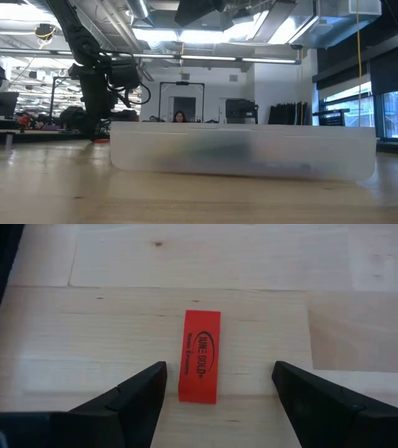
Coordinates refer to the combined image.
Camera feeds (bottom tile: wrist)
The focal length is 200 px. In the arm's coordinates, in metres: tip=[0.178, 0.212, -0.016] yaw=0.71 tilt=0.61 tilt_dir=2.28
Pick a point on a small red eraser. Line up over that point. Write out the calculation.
Small red eraser: at (200, 356)
Going straight down, the gripper lands at: (219, 373)
Error right in the picture: about -0.010 m
Error up in the picture: about 0.007 m
Picture right, in the arm's axes = (cos(yaw), sin(yaw)) = (cos(0.71), sin(0.71)) = (0.758, 0.652)
Picture up, in the arm's axes = (-sin(yaw), cos(yaw)) = (-0.652, 0.758)
Move = error right * picture right + error up * picture up = -0.010 * (0.758, 0.652) + 0.007 * (-0.652, 0.758) = (-0.012, -0.001) m
New position = tip + move = (0.178, 0.212) + (-0.012, -0.001) = (0.166, 0.211) m
Distance to move = sqrt((-0.012)^2 + (-0.001)^2) = 0.012 m
Lined up already (within 0.02 m)? 0.012 < 0.02, so yes
